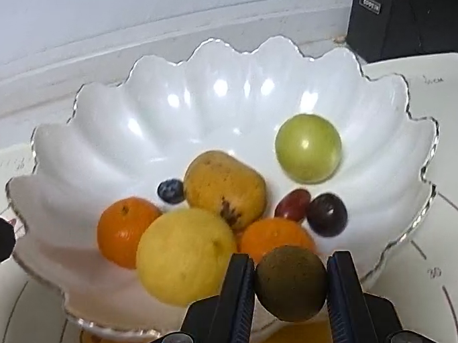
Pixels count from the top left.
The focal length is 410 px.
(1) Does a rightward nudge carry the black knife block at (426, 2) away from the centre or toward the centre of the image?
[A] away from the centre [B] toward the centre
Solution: [A]
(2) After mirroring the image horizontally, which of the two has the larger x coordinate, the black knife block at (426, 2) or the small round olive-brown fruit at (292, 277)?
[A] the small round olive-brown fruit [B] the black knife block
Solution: [A]
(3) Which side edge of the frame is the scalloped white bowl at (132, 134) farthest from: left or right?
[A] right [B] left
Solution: [A]
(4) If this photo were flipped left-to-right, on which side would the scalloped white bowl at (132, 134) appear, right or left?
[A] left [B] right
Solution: [B]
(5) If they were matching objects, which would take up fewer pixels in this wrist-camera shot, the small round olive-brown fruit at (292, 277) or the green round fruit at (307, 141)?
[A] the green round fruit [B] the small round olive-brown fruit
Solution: [A]
